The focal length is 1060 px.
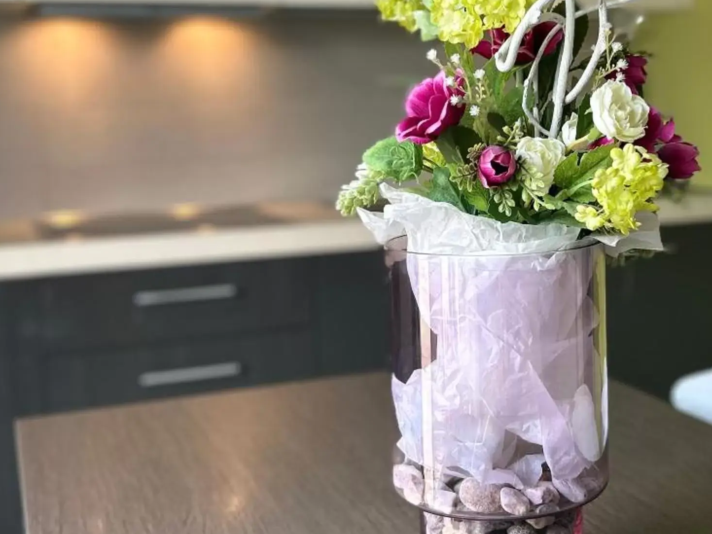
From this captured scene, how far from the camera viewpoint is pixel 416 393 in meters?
0.91

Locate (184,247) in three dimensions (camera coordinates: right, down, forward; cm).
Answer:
(-40, -5, 257)

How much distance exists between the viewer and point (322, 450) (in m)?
1.44

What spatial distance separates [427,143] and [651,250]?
22 centimetres

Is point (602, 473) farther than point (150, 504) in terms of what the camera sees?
No

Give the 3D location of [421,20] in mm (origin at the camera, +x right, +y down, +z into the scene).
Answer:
(59, -224, 952)

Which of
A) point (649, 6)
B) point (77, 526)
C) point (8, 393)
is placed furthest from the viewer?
point (649, 6)

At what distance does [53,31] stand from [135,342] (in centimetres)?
92

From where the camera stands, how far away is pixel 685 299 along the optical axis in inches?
117

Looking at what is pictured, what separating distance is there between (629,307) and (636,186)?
2220 mm

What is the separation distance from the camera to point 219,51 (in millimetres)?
3063

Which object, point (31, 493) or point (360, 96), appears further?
point (360, 96)

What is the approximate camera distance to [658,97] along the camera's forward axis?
10.9ft

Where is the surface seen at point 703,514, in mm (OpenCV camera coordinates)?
(383, 273, 1147)

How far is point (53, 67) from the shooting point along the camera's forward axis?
116 inches

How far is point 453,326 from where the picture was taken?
87 cm

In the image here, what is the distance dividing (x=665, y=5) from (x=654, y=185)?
2.45m

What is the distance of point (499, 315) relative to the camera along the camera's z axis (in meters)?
0.85

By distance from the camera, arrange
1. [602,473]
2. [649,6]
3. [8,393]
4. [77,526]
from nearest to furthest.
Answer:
1. [602,473]
2. [77,526]
3. [8,393]
4. [649,6]

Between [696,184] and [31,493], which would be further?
[696,184]

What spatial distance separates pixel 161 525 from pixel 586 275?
604 millimetres

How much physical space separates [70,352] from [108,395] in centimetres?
13

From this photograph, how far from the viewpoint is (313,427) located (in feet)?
5.06
